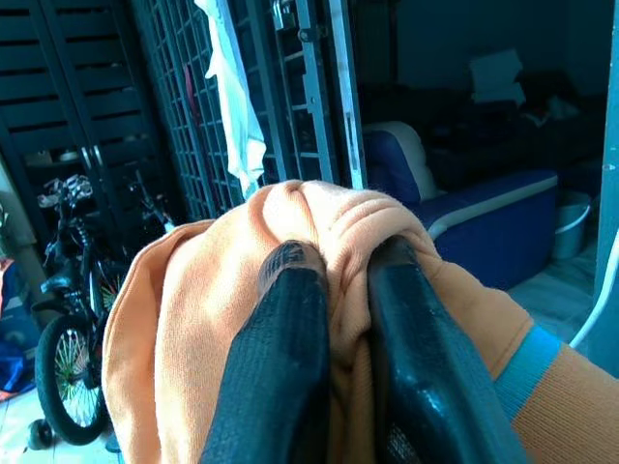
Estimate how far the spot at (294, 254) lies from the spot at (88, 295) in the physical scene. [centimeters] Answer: Approximately 150.7 centimeters.
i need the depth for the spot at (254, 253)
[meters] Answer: Close to 0.111 meters.
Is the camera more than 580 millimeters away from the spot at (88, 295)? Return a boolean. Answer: true
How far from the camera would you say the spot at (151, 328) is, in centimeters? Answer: Roughly 12.5 centimeters.
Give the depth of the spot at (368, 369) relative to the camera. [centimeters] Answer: Depth: 6.9 centimeters.
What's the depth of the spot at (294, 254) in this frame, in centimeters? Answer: 8.0 centimeters or so.
